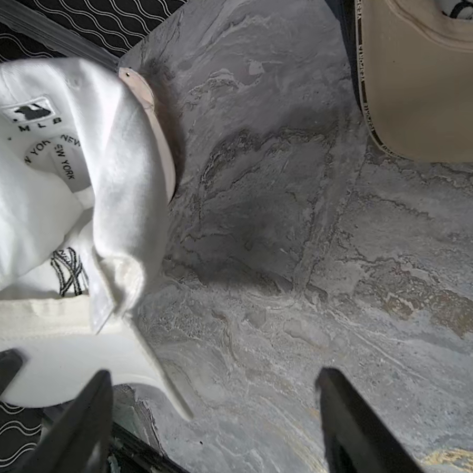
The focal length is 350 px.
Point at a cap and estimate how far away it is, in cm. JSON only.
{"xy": [19, 207], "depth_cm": 21.6}
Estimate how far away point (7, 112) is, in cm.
20.6
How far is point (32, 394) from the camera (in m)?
0.274
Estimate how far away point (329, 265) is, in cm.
35.6
